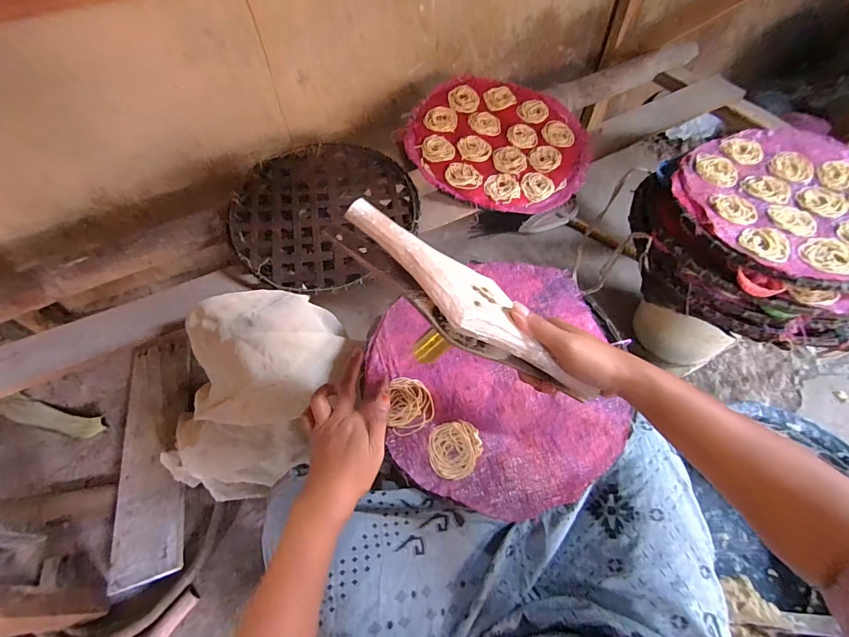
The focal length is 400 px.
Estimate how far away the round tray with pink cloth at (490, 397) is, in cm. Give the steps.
Edge pixels: (389, 429), (630, 428)
True span ≈ 32.3 cm
Span in the image = √((630 − 389)² + (429 − 428)²) = 241 px
Distance = focal length × true span / span in the image = 400 × 32.3 / 241 = 53.6 cm
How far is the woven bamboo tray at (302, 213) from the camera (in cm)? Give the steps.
Edge pixels: (226, 219), (419, 218)
True span ≈ 36.3 cm
Span in the image = √((419 − 226)² + (219 − 218)²) = 193 px
Distance = focal length × true span / span in the image = 400 × 36.3 / 193 = 75.2 cm
